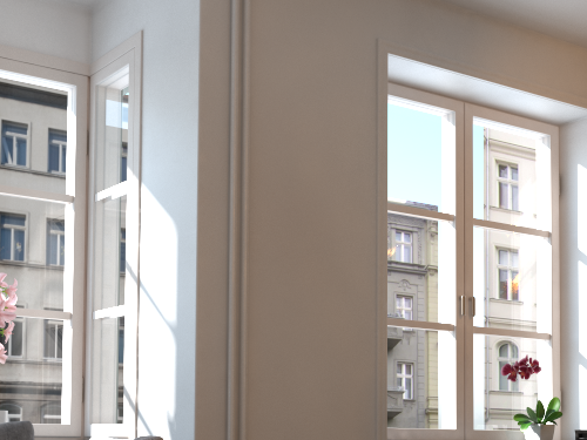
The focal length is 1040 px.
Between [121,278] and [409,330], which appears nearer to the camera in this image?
[121,278]

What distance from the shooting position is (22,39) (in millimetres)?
4691

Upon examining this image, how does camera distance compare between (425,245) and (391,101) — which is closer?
(391,101)

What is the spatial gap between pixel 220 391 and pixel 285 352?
0.35 meters

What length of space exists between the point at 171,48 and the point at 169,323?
43.3 inches

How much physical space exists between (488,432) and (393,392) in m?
54.1

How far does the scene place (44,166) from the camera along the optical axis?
54.2 m

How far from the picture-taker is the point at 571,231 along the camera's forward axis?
5529 mm

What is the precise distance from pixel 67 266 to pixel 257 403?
30.5m

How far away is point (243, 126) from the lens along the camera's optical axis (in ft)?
13.5

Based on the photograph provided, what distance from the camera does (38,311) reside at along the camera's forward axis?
451 centimetres

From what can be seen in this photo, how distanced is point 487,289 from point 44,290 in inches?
877

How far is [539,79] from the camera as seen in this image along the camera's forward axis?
527cm

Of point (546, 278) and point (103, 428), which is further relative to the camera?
point (546, 278)

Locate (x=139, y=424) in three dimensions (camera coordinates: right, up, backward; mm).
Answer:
(-626, -823, -4126)

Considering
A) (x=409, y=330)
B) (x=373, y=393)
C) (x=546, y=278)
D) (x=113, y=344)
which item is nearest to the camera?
(x=373, y=393)

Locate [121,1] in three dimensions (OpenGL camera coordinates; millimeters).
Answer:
(-754, 940, -4683)

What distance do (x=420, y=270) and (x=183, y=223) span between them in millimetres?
57035

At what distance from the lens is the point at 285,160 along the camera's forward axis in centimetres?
425

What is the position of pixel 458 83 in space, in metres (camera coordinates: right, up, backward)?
(0.76, 0.62, -5.06)

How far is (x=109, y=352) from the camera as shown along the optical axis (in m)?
29.9

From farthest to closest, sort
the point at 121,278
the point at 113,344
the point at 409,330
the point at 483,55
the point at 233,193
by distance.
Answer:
the point at 409,330 > the point at 121,278 > the point at 113,344 > the point at 483,55 > the point at 233,193

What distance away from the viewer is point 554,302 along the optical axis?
5.46m
